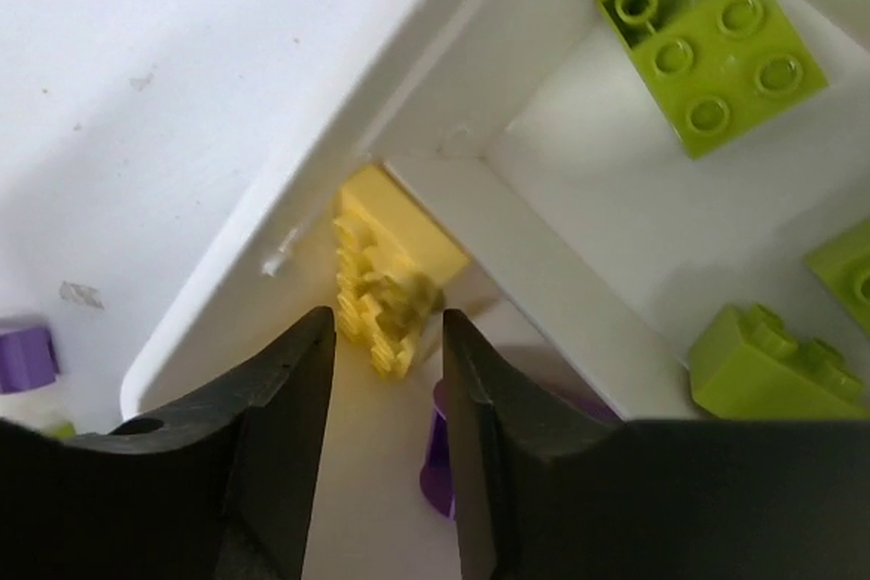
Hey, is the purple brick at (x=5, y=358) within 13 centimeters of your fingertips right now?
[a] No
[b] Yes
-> a
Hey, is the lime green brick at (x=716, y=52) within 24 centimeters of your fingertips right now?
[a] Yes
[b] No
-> a
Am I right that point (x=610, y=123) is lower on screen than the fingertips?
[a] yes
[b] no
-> b
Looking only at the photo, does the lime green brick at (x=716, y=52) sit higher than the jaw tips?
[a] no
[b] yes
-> b
